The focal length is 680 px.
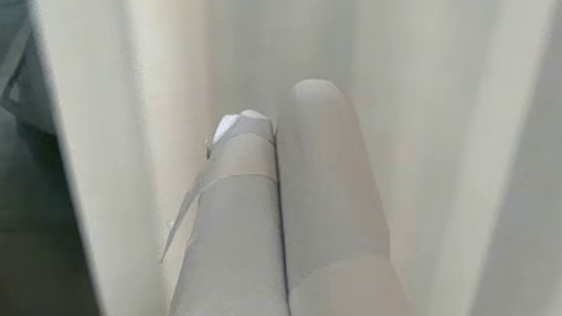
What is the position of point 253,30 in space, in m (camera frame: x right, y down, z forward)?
(-0.029, -0.127, 0.677)

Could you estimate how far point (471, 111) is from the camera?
70.2 cm

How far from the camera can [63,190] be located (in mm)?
990

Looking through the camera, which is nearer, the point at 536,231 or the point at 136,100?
the point at 136,100

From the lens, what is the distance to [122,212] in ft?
2.459

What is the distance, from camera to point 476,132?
2.359 feet

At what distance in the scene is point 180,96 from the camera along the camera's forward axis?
663 mm

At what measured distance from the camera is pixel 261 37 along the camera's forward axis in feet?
2.250

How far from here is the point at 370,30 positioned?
2.191 ft

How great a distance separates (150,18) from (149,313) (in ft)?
1.360

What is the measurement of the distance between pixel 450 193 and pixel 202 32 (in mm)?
331

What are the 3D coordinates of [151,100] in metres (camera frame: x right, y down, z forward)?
(-0.128, -0.057, 0.660)

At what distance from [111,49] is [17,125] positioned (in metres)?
0.354

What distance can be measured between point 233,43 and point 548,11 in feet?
0.966

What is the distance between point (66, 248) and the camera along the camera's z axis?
41.92 inches

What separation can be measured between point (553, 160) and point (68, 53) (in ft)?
1.846

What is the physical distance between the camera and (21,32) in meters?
0.820

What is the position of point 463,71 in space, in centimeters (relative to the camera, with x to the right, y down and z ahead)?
(17.5, -8.4, 67.4)

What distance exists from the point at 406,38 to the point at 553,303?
0.483 meters
